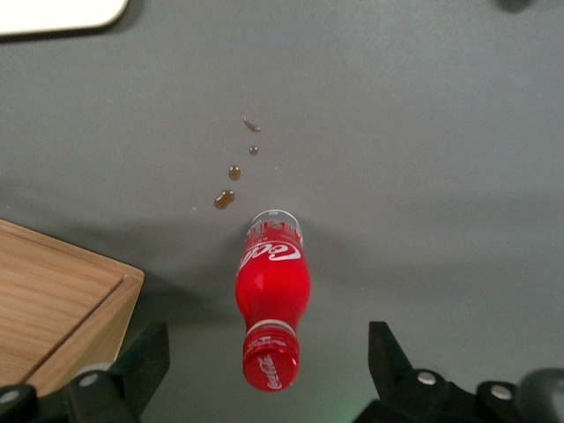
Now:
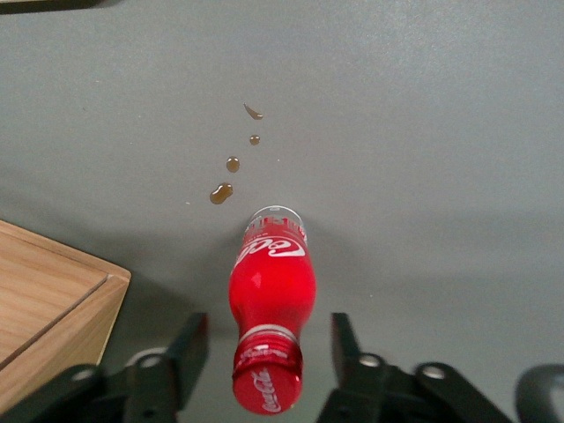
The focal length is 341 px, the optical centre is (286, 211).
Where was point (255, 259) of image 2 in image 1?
[257, 263]
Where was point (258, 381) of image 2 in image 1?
[263, 364]
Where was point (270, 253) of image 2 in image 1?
[270, 257]
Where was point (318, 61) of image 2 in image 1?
[310, 78]
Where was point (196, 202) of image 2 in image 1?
[201, 207]
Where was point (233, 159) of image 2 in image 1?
[234, 168]
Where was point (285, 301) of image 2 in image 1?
[284, 299]
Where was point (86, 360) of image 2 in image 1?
[109, 351]
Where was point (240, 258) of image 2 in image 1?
[244, 261]
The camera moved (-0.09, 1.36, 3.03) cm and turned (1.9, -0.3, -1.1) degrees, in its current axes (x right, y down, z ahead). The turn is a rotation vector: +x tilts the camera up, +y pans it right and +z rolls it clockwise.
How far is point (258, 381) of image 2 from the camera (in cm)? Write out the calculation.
Same point in image 1: (263, 364)
Lens distortion: small
With the camera's turn undone = (263, 364) rotated by (-1.9, 0.3, 1.1) degrees = (261, 377)
Disparity in y = 377 - 381 = -4 px, too small to triangulate
Estimated depth: about 12.6 cm
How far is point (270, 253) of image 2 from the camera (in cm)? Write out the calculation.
Same point in image 1: (270, 257)
Lens distortion: small
With the camera's turn undone = (270, 257) rotated by (-1.9, 0.3, 1.1) degrees = (271, 268)
Disparity in y = 268 - 253 = 15 px
Pixels from centre = 268 - 211 = 57 px
Depth = (focal length * move down - pixels from centre * move ahead) / disparity = (341 * 1.36 - 57 * 3.03) / 15 = (463.76 - 172.71) / 15 = 291.05 / 15 = 19.4 cm
